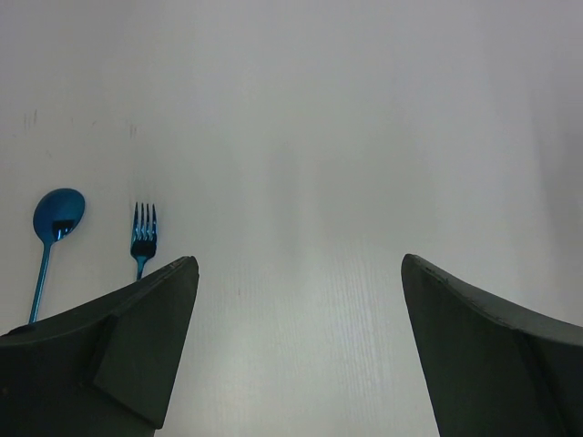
1. Would a small leftward shift of the gripper, as seen by the wrist camera, take it toward or away from the outer handle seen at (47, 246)?
toward
2. Is the gripper's right side, from the camera's view, the side facing the outer handle?
no
